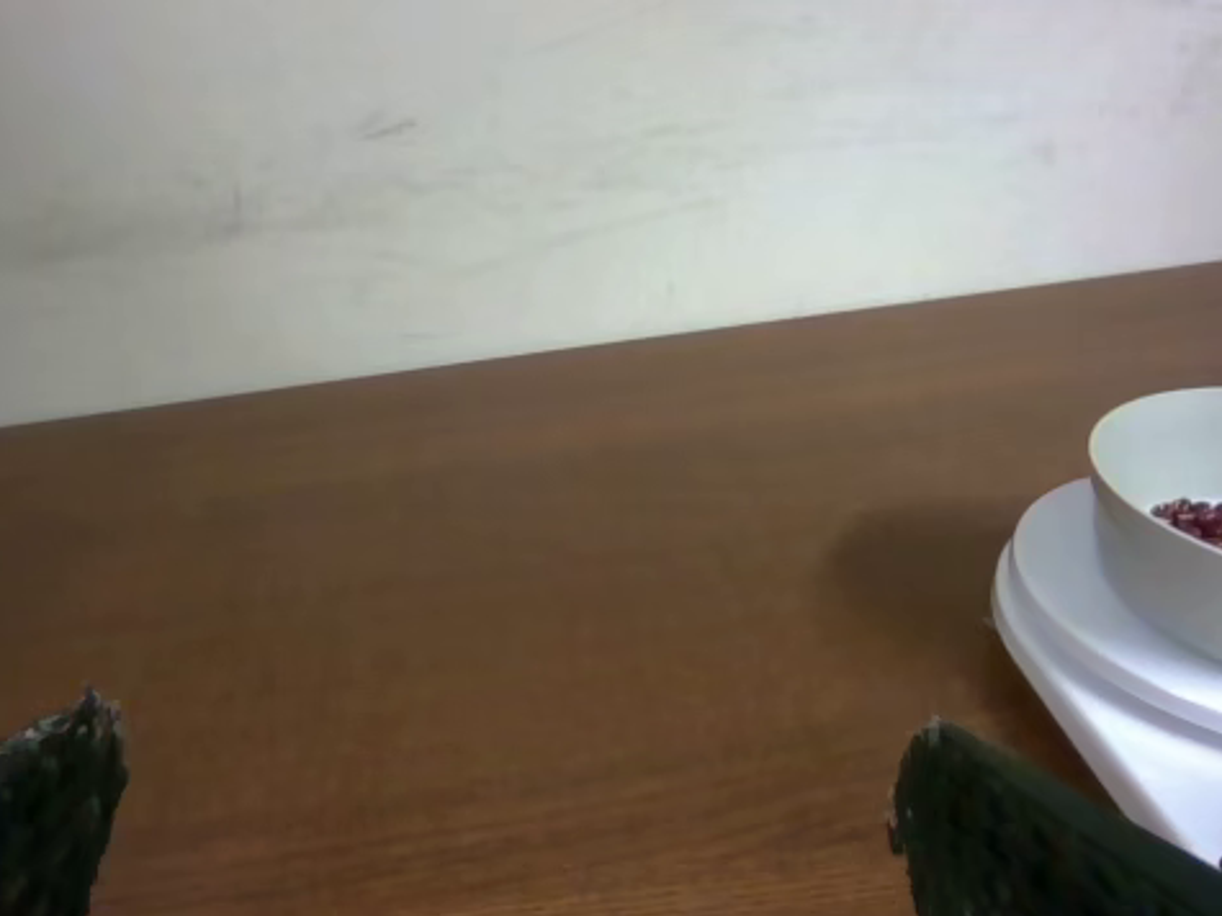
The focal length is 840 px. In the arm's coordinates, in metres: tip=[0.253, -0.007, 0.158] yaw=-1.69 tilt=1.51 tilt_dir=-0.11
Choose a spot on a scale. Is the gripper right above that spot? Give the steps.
Scale: pixel (1210, 744)
Going straight down, the gripper lands: below the picture
Error right in the picture ≈ 0.189 m
Error up in the picture ≈ 0.109 m
Picture right, in the arm's axes = (cos(yaw), sin(yaw)) = (cos(-1.69), sin(-1.69)) = (-0.119, -0.993)
Picture up, in the arm's axes = (-sin(yaw), cos(yaw)) = (0.993, -0.119)
Move = error right × picture right + error up × picture up = 0.189 × (-0.119, -0.993) + 0.109 × (0.993, -0.119) = (0.086, -0.201) m
Goal = tip + move = (0.253, -0.007) + (0.086, -0.201) = (0.339, -0.208) m
Length of the move = √(0.086² + (-0.201)²) = 0.219 m
Lined up (within 0.02 m)? 0.219 ≥ 0.02, so no
